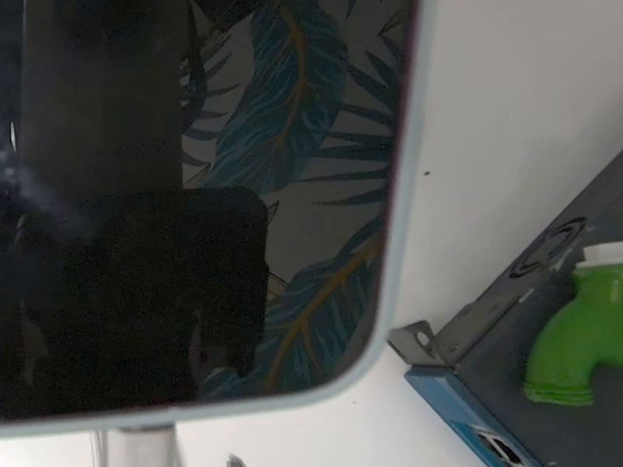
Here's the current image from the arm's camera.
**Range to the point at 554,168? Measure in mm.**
Approximately 320 millimetres.

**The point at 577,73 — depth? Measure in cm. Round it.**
Approximately 34 centimetres.

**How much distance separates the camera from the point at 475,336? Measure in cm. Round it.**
Approximately 25 centimetres.

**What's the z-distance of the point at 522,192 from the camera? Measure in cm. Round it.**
Approximately 31 centimetres.

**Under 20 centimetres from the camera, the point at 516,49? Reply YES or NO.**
NO.

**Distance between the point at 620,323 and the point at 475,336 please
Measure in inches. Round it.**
Approximately 2 inches.

